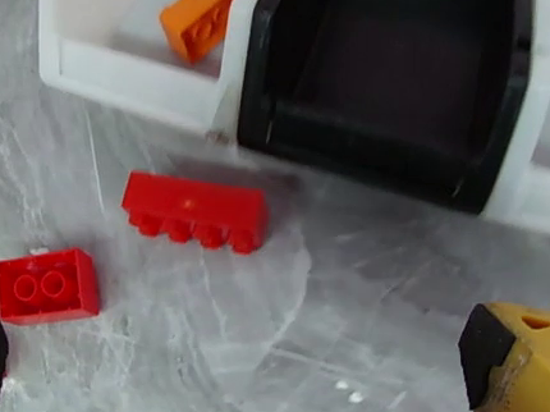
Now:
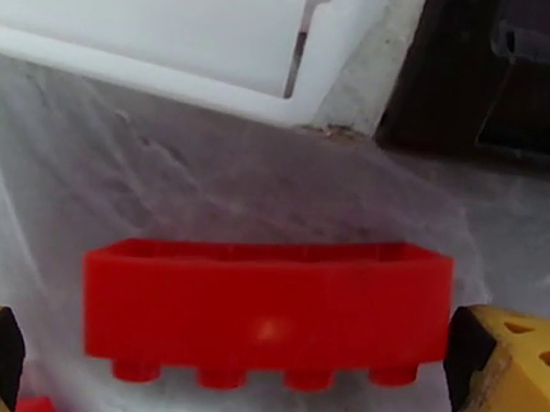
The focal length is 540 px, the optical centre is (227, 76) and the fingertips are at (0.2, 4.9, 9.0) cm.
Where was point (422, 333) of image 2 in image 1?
[248, 215]
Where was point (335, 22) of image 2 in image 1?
[213, 95]
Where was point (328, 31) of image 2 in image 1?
[211, 98]
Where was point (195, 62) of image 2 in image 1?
[173, 107]
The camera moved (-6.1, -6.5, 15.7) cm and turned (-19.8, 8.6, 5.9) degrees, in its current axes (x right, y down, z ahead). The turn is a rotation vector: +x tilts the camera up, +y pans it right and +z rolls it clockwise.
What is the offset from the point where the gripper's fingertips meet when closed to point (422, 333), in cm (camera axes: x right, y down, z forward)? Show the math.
Match in image 1: (248, 215)
Lens distortion: too large to triangulate
Estimated depth: about 7.9 cm
Right of the camera: about 3.3 cm
Down from the camera: about 4.4 cm
From the fingertips = (right, down, depth) - fingertips = (3.3, 4.4, 7.9) - (0.2, 4.9, 9.0) = (3.1, -0.5, -1.1) cm
Would the fingertips close on that exact spot? maybe
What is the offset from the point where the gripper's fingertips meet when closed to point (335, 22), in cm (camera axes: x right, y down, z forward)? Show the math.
Match in image 1: (213, 95)
Lens distortion: small
Corrected for the turn = (213, 95) rotated by (19.8, -8.6, -5.9) degrees = (120, -93)
Disparity in x = 120 - 335 = -215 px
Pixels from centre = 120 - 227 = -107 px
Depth = (focal length * move right - pixels from centre * move ahead) / disparity = (540 * (-6.1) - (-107) * 15.7) / (-215) = (-3294 - (-1679.9)) / (-215) = -1614.1 / (-215) = 7.5 cm
Right of the camera = (x - centre x) * depth / focal length = (335 - 227) * 7.5 / 540 = 1.5 cm
Down from the camera = (y - centre y) * depth / focal length = (22 - 76) * 7.5 / 540 = -0.8 cm
From the fingertips = (right, down, depth) - fingertips = (1.5, -0.8, 7.5) - (0.2, 4.9, 9.0) = (1.3, -5.7, -1.5) cm
Would the fingertips close on that exact spot? no
